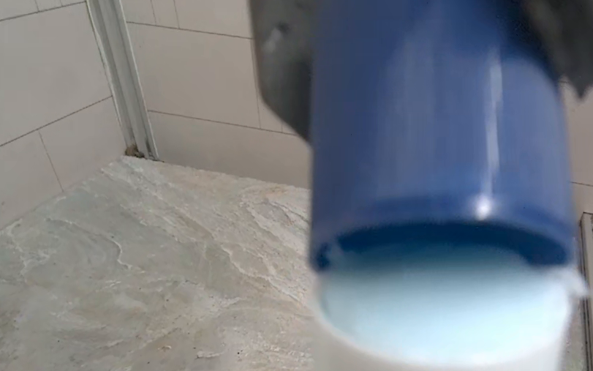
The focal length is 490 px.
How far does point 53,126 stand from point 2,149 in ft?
0.257

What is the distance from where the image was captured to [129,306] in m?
0.557

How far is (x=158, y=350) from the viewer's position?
0.494 m

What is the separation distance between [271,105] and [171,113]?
0.862 m

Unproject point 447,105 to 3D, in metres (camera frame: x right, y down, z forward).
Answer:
(0.013, -0.006, 0.041)

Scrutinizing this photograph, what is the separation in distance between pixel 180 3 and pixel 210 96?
0.120m

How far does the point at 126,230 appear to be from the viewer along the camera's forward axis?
689mm

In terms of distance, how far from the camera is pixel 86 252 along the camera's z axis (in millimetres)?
650

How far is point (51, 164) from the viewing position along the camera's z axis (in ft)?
2.633

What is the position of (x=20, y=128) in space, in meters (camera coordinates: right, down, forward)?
(-0.347, -0.057, 0.761)

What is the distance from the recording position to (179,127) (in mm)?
902

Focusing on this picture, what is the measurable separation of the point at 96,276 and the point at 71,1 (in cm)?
39.5

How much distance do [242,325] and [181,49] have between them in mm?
466

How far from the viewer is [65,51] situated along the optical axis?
81.6cm

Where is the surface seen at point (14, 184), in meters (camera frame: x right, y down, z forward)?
(-0.360, 0.010, 0.758)

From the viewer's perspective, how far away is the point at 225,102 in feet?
2.786

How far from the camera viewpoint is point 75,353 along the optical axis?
1.646 feet
